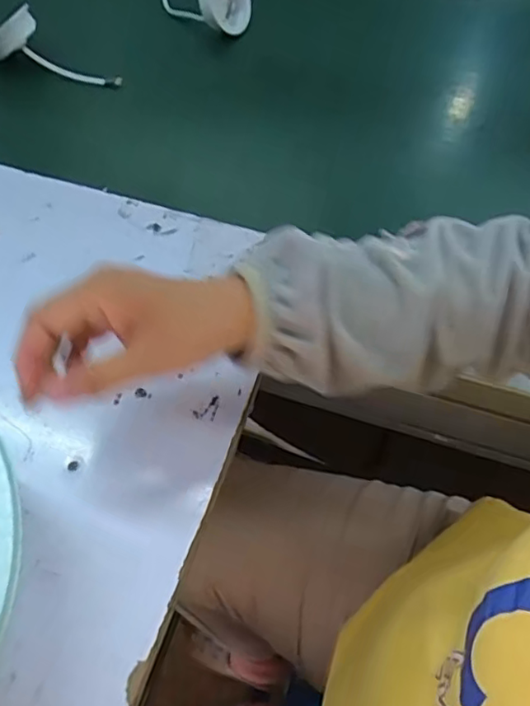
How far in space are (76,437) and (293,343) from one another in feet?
0.554

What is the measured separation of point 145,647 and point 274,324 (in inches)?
7.68

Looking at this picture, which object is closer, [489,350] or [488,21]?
[489,350]

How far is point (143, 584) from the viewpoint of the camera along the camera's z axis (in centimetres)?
34.2

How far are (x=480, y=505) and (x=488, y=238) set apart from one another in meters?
0.250

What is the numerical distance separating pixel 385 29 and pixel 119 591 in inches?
34.00

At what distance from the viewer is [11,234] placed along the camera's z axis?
1.565ft

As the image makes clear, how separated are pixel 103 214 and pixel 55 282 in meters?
0.073

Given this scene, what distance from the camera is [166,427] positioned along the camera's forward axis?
39.5cm

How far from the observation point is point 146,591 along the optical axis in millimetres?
340

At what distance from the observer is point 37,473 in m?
0.373

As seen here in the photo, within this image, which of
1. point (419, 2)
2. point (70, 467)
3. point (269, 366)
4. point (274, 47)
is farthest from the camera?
point (274, 47)

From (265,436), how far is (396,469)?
0.509ft

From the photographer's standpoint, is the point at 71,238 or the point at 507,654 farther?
the point at 71,238

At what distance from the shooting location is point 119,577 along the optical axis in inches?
13.55

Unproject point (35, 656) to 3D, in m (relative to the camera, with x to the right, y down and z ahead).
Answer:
(-0.129, 0.171, 0.321)

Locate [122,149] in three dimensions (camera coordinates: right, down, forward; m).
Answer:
(-0.227, -0.323, 0.930)

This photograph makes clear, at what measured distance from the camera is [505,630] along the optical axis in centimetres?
22.4

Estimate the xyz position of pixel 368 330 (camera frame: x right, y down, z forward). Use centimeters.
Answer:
(5.7, -1.2, 33.1)

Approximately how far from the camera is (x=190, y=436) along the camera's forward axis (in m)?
0.391

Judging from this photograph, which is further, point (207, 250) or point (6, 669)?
point (207, 250)

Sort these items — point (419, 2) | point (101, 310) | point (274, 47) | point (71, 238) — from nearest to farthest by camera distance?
point (101, 310) → point (71, 238) → point (419, 2) → point (274, 47)

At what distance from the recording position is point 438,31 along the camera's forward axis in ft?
2.833
